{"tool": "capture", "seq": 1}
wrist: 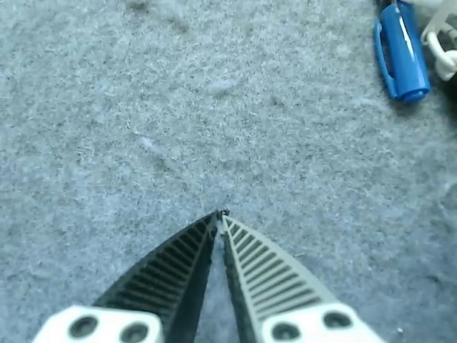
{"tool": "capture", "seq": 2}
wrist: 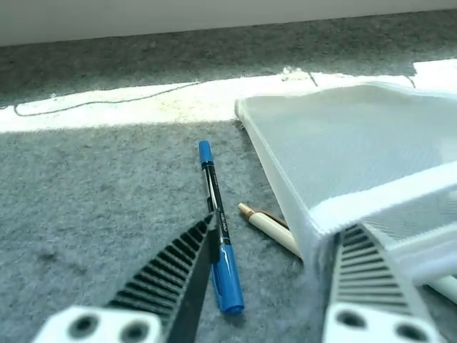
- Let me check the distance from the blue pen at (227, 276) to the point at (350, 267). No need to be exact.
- roughly 11 centimetres
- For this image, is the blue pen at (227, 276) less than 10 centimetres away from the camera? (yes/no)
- no
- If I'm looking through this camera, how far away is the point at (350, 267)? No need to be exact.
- Somewhere near 9 centimetres.
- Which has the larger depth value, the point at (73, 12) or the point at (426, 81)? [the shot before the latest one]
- The point at (73, 12), by depth.
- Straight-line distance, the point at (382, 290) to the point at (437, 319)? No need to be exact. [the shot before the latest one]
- Around 2 centimetres.
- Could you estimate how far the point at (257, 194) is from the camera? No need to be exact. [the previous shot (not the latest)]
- About 14 centimetres from the camera.
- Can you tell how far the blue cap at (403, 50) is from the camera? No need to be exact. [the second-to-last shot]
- Its depth is about 13 centimetres.
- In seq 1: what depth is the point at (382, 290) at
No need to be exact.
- It's 13 centimetres away.
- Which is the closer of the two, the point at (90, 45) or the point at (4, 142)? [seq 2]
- The point at (4, 142) sits closer.
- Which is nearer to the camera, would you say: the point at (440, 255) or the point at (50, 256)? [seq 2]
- The closer one is the point at (440, 255).
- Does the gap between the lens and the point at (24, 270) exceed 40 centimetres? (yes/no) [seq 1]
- no
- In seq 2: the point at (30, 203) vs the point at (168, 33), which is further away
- Probably the point at (168, 33).
